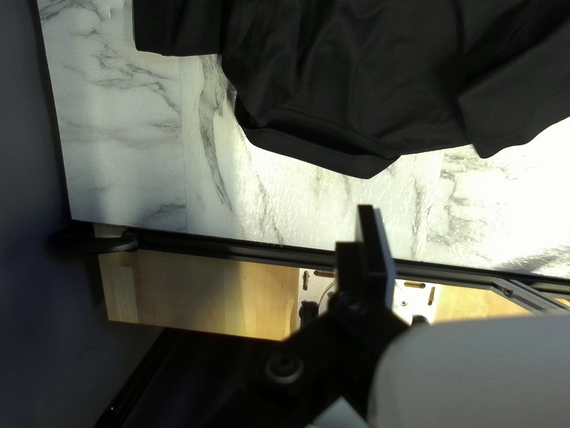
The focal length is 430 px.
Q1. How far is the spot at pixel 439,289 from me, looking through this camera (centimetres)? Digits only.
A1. 55

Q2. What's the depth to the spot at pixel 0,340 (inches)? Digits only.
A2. 20

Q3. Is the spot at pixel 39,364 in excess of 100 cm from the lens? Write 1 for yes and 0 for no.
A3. 0

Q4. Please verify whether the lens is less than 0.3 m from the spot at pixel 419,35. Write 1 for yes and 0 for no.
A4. 0

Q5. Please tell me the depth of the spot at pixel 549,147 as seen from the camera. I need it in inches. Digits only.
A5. 18

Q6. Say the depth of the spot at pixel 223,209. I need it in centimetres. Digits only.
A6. 55

